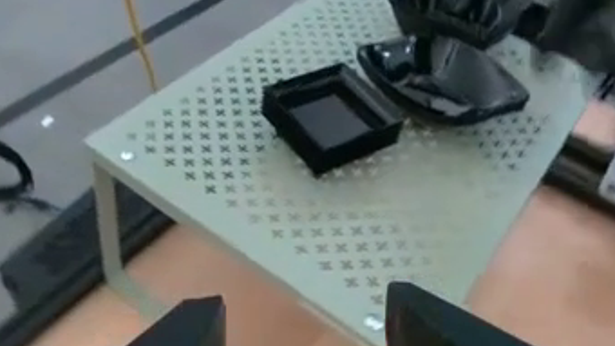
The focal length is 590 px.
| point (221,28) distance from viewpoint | 222.7 cm |
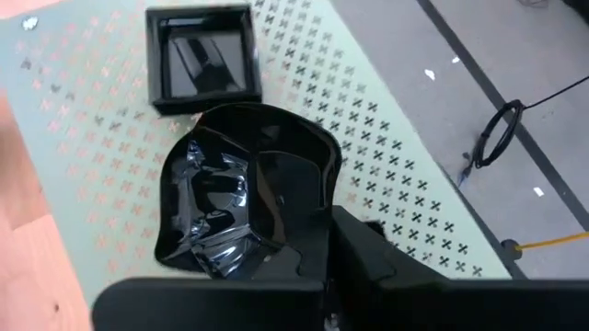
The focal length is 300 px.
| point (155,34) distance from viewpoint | 18.0 cm |
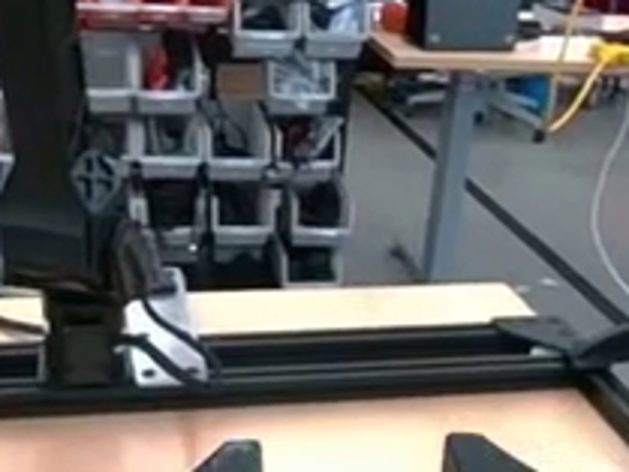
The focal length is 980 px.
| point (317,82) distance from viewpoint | 227.0 cm |
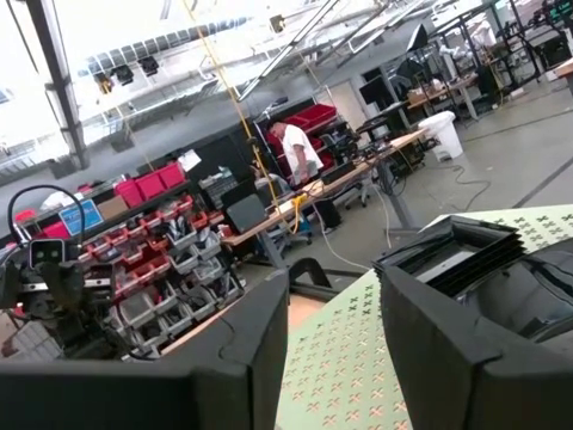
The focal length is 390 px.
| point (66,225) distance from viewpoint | 213.8 cm |
